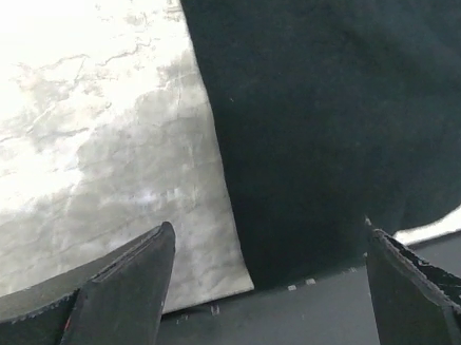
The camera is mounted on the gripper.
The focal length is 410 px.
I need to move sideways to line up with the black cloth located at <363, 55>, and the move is 4 cm right.
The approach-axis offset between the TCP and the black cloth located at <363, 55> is 9 cm.
